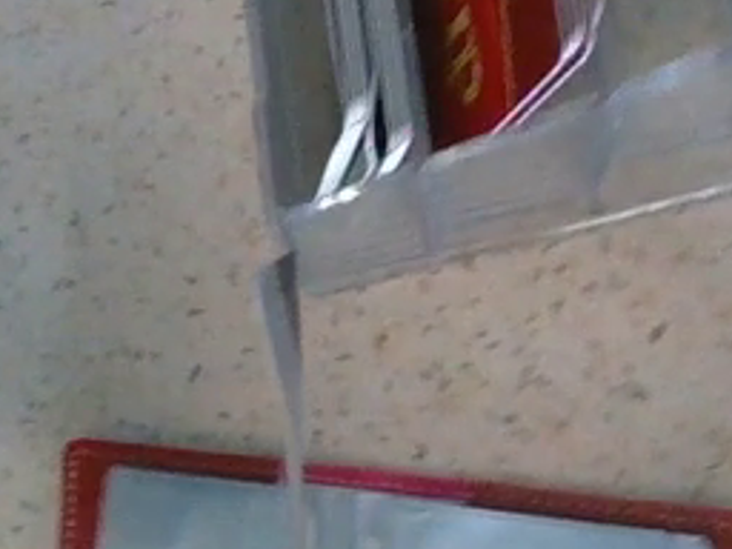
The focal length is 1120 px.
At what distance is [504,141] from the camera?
182 mm

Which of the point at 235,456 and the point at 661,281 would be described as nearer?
the point at 661,281

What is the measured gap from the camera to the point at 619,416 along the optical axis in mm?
215

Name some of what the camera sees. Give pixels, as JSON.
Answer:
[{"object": "thin pale credit card", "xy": [298, 524]}, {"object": "clear box", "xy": [690, 95]}]

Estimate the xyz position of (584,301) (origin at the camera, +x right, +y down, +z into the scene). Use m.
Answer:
(0.042, 0.006, 0.222)

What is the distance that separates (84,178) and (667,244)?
0.471 ft

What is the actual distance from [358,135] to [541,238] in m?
0.054

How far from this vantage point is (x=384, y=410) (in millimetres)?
236

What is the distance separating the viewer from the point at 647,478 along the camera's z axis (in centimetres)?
21.0

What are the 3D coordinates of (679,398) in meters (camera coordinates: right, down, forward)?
(0.058, 0.023, 0.211)

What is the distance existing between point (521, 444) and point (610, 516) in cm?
2.3

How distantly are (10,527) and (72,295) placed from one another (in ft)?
0.200

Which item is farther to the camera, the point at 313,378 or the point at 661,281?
the point at 313,378

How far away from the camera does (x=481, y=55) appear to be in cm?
19.5

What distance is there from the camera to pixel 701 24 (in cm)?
22.2

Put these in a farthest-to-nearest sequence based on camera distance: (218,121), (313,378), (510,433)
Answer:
1. (218,121)
2. (313,378)
3. (510,433)

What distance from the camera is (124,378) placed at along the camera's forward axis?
266mm

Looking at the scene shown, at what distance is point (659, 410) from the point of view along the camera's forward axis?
0.696 feet
